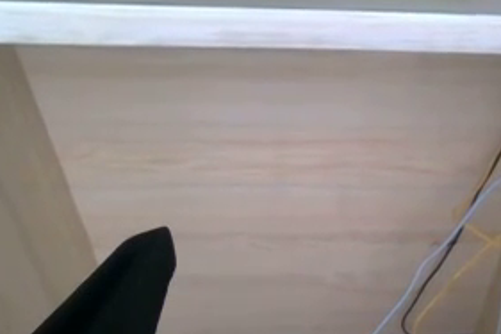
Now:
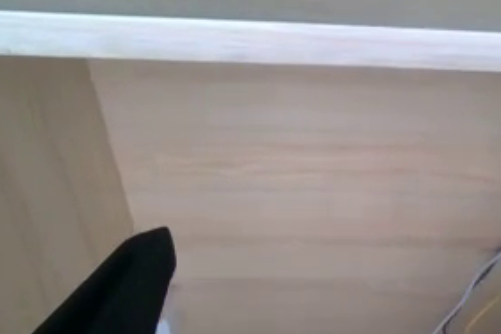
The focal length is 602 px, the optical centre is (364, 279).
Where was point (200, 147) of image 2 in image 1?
[140, 143]
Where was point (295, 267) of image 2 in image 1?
[247, 262]
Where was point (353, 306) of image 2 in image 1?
[310, 301]
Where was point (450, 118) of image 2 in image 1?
[387, 111]
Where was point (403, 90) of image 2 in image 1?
[338, 83]
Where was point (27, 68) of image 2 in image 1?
out of view
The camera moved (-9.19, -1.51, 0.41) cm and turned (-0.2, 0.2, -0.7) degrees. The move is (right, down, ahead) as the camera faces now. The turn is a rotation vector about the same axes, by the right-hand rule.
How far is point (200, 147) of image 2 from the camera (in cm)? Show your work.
Match in image 1: (140, 143)
Lens distortion: small
With the camera's turn undone = (140, 143) rotated by (0.2, -0.2, 0.7) degrees = (139, 138)
Parallax in x = 139 - 200 = -61 px
Pixels from centre = 139 - 364 = -225 px
Depth = (focal length * move right - pixels from centre * move ahead) / parallax = (602 * (-9.19) - (-225) * 0.41) / (-61) = (-5532.38 - (-92.25)) / (-61) = -5440.13 / (-61) = 89.2 cm
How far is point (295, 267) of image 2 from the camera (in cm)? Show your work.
Match in image 1: (247, 262)
Lens distortion: small
With the camera's turn undone = (247, 262) rotated by (0.2, -0.2, 0.7) degrees = (245, 258)
Parallax in x = 245 - 295 = -50 px
Pixels from centre = 245 - 364 = -119 px
Depth = (focal length * move right - pixels from centre * move ahead) / parallax = (602 * (-9.19) - (-119) * 0.41) / (-50) = (-5532.38 - (-48.79)) / (-50) = -5483.59 / (-50) = 109.7 cm
